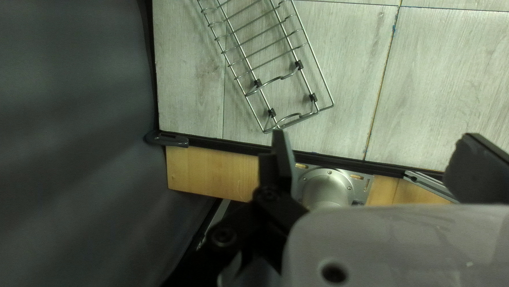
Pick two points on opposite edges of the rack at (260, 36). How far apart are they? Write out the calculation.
True size ~ 16.6 cm
Opposite edges: (229, 68), (307, 36)
Size in the image = sqrt((307 - 229)**2 + (68 - 36)**2) = 84 px
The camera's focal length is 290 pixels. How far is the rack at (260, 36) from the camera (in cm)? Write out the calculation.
Distance from the camera = focal length * true size / size in the image = 290 * 16.6 / 84 = 57.3 cm
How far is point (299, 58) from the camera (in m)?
0.558
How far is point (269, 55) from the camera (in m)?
0.567
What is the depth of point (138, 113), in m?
0.613
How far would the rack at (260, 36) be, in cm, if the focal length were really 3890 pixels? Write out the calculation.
Distance from the camera = focal length * true size / size in the image = 3890 * 16.6 / 84 = 768.7 cm
